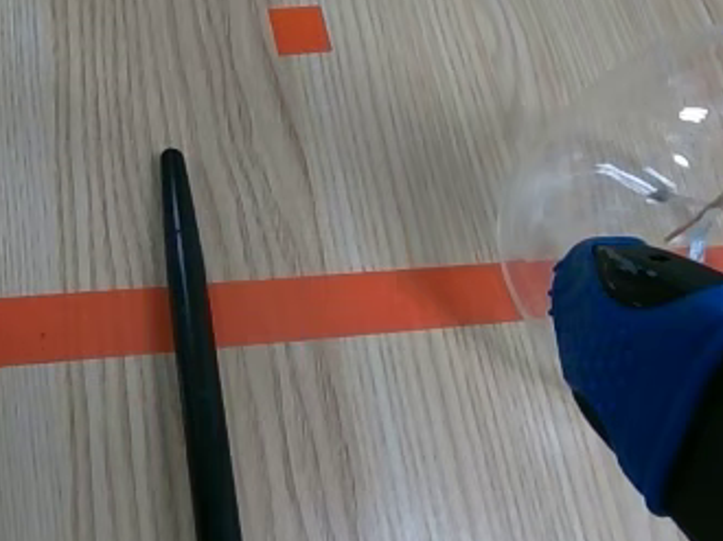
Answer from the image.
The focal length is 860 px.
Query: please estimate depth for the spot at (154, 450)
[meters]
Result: The camera is 0.228 m from the spot at (154, 450).
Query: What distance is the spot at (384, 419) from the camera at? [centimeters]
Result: Its depth is about 25.0 cm.
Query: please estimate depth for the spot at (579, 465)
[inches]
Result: It's roughly 10.3 in from the lens.
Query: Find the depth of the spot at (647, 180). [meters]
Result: Depth: 0.228 m.
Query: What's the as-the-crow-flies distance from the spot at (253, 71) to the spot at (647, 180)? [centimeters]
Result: ~13.0 cm
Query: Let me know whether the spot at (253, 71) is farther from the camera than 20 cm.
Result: Yes
